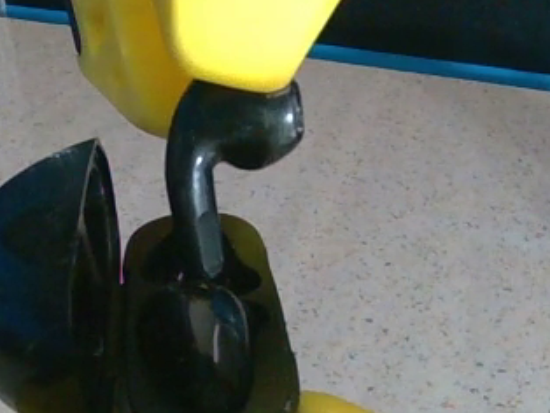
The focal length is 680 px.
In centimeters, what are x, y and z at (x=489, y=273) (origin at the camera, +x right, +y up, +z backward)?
(12.2, -3.8, -40.6)

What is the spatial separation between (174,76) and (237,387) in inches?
1.87

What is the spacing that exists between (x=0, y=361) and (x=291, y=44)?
48 millimetres

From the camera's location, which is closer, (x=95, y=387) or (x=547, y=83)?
(x=95, y=387)

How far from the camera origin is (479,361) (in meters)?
0.350

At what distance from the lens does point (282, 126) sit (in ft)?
0.281

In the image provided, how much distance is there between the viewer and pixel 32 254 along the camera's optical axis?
2.62 inches

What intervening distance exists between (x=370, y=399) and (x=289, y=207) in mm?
159

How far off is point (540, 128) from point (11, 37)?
51.6 centimetres

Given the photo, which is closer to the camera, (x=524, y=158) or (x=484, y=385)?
(x=484, y=385)

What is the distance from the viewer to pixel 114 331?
0.077 metres

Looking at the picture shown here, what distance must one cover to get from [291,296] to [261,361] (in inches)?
12.08

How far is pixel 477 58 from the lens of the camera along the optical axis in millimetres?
682

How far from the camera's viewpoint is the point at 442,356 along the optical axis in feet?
1.149

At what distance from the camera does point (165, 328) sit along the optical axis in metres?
0.072

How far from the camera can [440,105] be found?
58.6cm

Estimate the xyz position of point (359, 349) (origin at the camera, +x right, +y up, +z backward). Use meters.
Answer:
(0.042, -0.072, -0.351)

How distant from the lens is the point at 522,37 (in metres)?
0.659

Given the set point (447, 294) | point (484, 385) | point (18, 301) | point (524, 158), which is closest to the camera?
point (18, 301)

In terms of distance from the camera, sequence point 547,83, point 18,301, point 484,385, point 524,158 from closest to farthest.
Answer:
1. point 18,301
2. point 484,385
3. point 524,158
4. point 547,83

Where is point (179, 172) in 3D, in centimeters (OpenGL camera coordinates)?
(-1.2, 0.4, -8.5)
